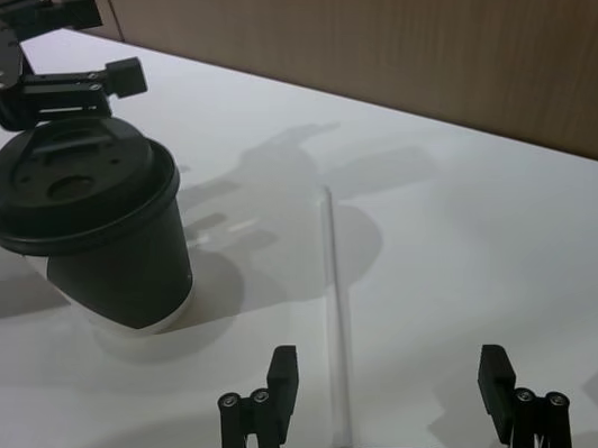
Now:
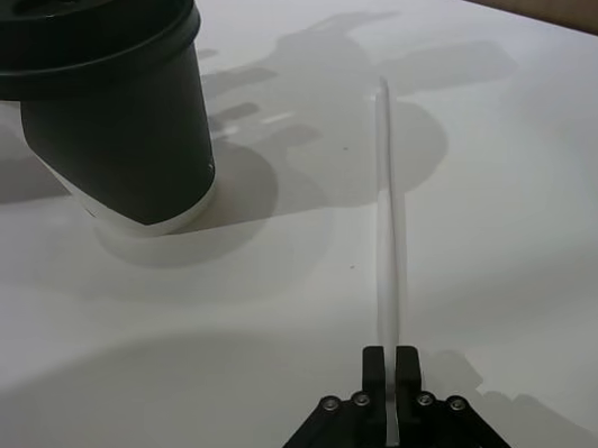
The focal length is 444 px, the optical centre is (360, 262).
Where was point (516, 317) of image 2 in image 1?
[437, 384]
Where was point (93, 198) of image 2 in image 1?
[95, 312]
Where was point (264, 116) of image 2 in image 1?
[232, 224]
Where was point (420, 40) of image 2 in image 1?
[361, 149]
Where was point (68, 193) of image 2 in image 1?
[68, 304]
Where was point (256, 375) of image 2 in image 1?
out of view
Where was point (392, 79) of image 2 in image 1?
[338, 185]
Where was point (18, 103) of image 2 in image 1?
[47, 257]
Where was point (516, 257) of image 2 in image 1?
[438, 334]
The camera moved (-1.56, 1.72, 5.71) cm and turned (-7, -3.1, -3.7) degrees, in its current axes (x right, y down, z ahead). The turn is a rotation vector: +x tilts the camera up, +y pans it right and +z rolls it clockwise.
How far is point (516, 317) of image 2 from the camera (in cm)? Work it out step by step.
Same point in image 1: (437, 384)
Lens distortion: small
With the camera's turn undone = (437, 384) rotated by (7, 3.1, 3.7) degrees = (453, 334)
Parallax in x = 453 − 516 = -63 px
Pixels from centre = 453 − 360 = 93 px
Depth = (focal length × move right − pixels from centre × move ahead) ÷ parallax = (444 × (-1.56) − 93 × 5.71) ÷ (-63) = (-692.64 − 531.03) ÷ (-63) = -1223.67 ÷ (-63) = 19.4 cm
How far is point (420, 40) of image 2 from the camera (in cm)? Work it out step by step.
Same point in image 1: (361, 149)
Lens distortion: small
With the camera's turn undone = (361, 149) rotated by (7, 3.1, 3.7) degrees = (395, 90)
Parallax in y = 90 − 40 = 50 px
Pixels from centre = 90 − 262 = -172 px
Depth = (focal length × move down − pixels from centre × move ahead) ÷ parallax = (444 × 1.72 − (-172) × 5.71) ÷ 50 = (763.68 − (-982.12)) ÷ 50 = 1745.8 ÷ 50 = 34.9 cm
